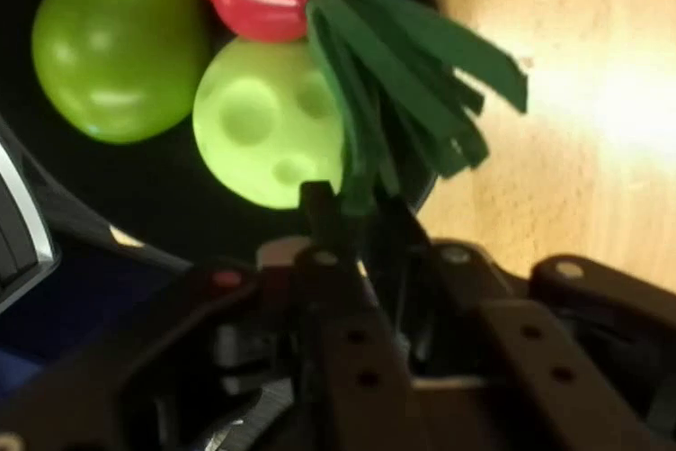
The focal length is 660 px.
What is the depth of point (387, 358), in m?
0.091
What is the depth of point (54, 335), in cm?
176.5
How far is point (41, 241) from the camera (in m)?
1.340
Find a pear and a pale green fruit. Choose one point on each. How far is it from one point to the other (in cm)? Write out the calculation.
Pear: pixel (121, 37), depth ≈ 21.1 cm
Pale green fruit: pixel (261, 127), depth ≈ 20.4 cm
Gap in the image plane ≈ 5.3 cm
Depth gap = 21.1 - 20.4 = 0.7 cm
Total distance = √(gap in the image plane² + depth gap²) = √(5.3² + 0.7²) = 5.3 cm
